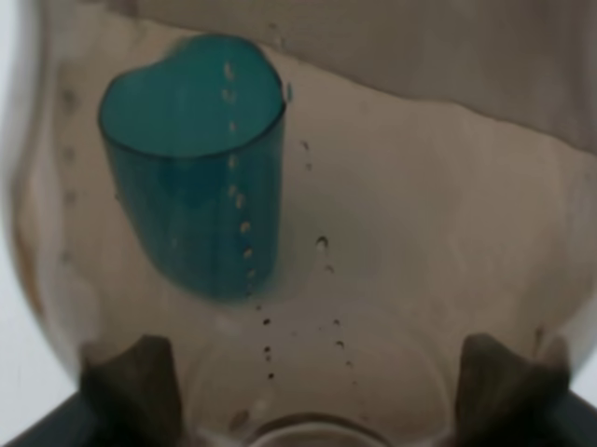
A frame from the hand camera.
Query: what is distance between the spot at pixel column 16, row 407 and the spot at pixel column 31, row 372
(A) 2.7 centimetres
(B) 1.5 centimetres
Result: B
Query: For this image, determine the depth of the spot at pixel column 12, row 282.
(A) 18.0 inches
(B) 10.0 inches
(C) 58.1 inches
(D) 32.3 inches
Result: B
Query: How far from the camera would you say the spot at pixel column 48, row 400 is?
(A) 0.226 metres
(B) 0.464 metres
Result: A
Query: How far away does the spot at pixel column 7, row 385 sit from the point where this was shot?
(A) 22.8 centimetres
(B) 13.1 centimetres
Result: A
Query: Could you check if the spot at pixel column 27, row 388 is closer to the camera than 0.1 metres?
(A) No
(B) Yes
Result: A
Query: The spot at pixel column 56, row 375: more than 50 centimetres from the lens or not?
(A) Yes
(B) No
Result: B
